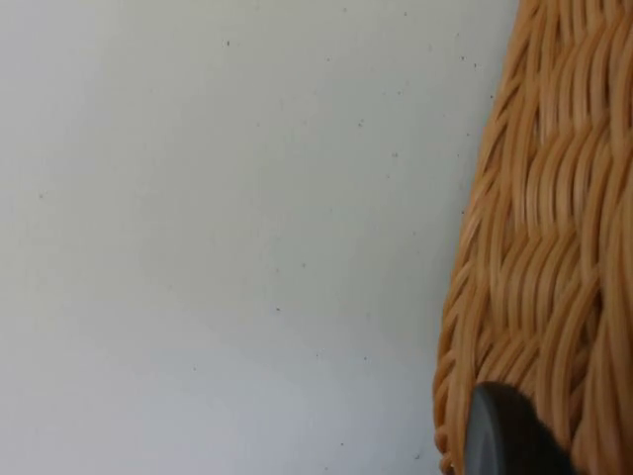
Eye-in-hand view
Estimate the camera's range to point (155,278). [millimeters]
196 mm.
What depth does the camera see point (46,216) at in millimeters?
179 mm.
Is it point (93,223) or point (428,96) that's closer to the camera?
Point (93,223).
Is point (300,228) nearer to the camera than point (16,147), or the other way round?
Point (16,147).
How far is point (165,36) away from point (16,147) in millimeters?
56 mm.
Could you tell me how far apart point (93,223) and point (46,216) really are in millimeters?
13 mm.
